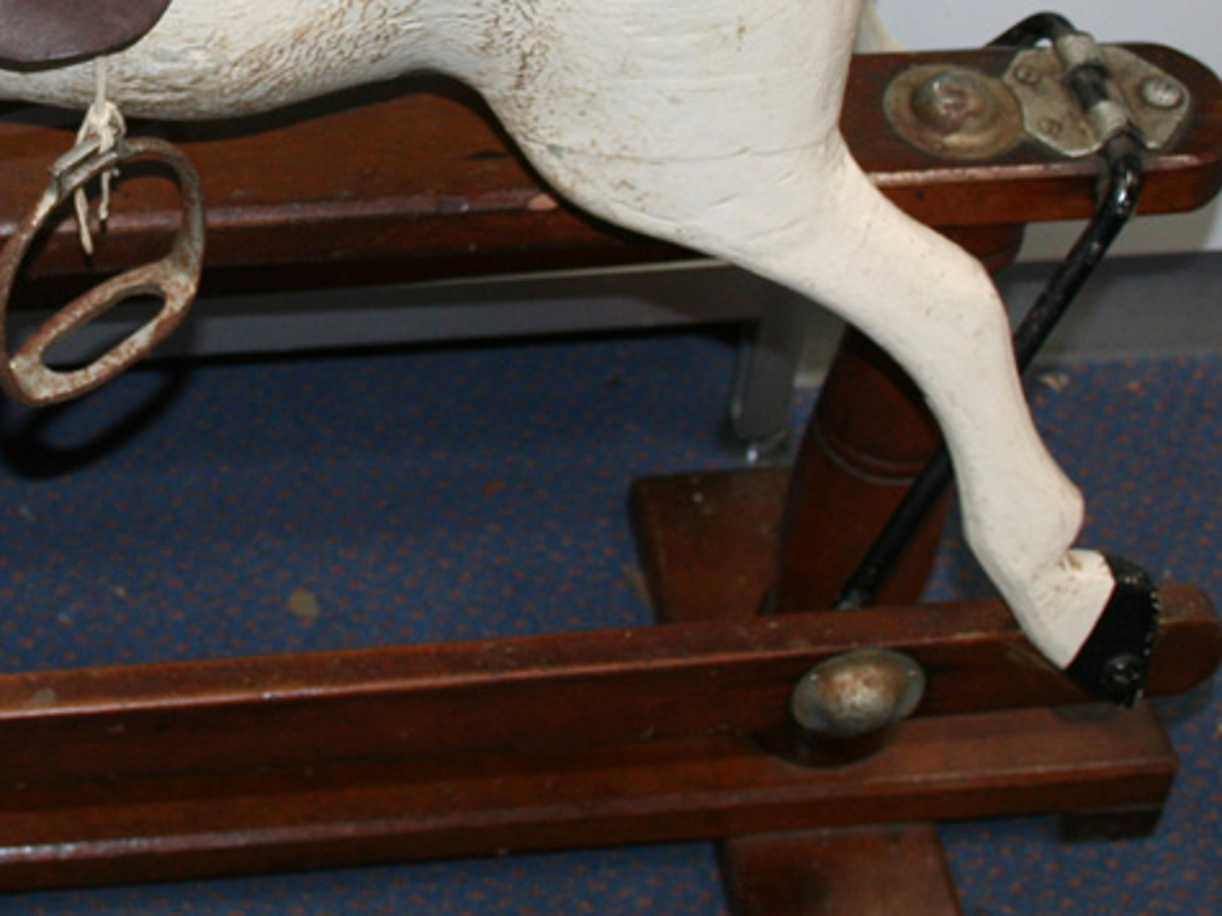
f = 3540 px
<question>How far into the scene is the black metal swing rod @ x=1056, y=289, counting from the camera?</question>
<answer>Roughly 164.5 centimeters.</answer>
